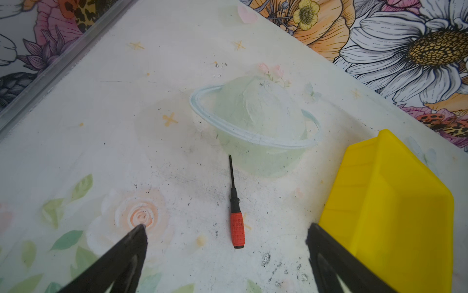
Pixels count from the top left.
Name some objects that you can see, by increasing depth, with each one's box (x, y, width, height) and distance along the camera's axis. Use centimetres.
- red screwdriver: [229, 155, 16, 94]; 22.7 cm
- yellow plastic bin: [319, 130, 135, 163]; 34.3 cm

